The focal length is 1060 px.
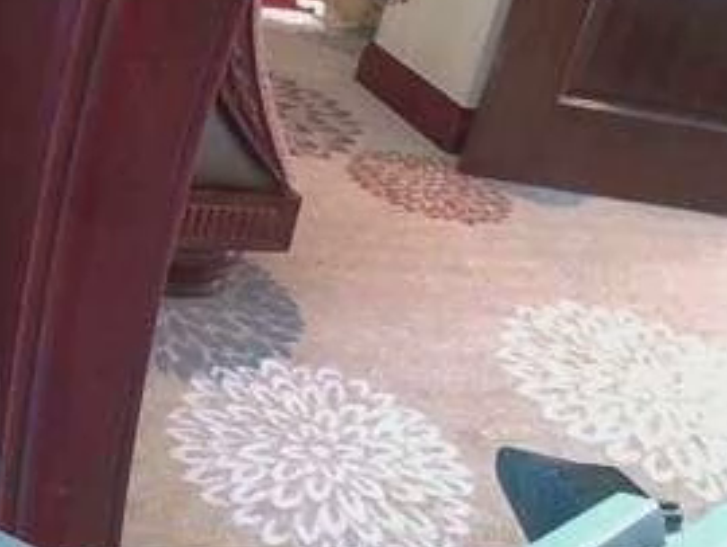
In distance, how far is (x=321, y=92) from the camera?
2200 millimetres

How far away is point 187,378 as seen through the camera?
116.7cm

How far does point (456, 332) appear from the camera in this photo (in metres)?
1.44

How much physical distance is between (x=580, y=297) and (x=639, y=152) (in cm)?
53.6

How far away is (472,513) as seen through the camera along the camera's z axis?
3.645 ft

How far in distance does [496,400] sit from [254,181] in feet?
1.29

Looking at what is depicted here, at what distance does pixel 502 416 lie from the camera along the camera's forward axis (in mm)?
1289

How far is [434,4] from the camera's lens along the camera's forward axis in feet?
7.14

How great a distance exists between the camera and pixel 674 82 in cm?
202.1

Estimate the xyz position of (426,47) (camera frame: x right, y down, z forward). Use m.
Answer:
(0.124, -0.467, 2.192)

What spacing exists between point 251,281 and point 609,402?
47.8 centimetres

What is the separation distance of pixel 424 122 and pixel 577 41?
1.169 ft

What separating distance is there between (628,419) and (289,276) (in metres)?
0.46

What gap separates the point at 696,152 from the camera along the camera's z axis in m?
2.10

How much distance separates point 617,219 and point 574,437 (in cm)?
78.1

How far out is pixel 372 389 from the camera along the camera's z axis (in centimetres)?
125.5

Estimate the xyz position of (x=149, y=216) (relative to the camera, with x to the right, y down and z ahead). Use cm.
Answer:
(-9.3, -2.5, 44.8)

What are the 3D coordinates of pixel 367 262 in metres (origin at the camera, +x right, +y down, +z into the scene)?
(0.002, -0.017, 1.557)
